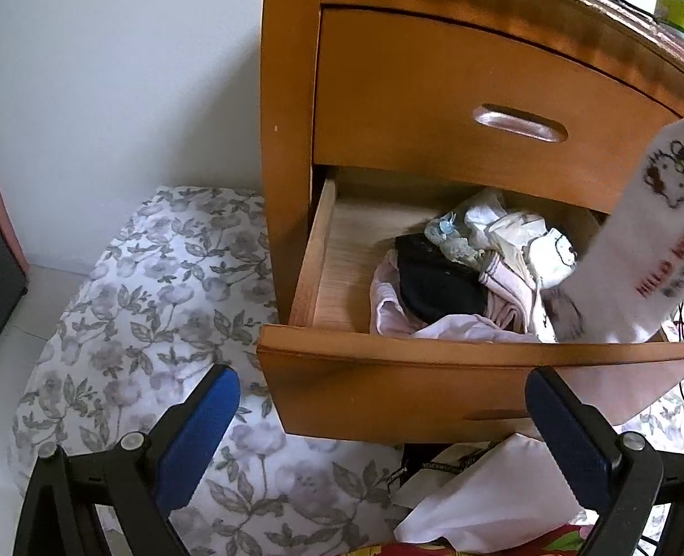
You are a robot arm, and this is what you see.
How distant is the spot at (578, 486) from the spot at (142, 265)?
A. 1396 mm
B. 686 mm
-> B.
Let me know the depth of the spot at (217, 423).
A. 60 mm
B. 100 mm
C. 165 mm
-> B.
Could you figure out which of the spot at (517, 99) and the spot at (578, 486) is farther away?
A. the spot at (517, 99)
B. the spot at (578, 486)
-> A.
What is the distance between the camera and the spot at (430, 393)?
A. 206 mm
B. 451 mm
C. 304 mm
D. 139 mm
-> A.
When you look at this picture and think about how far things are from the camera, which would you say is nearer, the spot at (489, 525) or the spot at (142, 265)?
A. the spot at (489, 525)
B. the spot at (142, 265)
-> A.
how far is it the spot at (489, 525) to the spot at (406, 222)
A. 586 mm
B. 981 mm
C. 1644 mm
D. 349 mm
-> D.
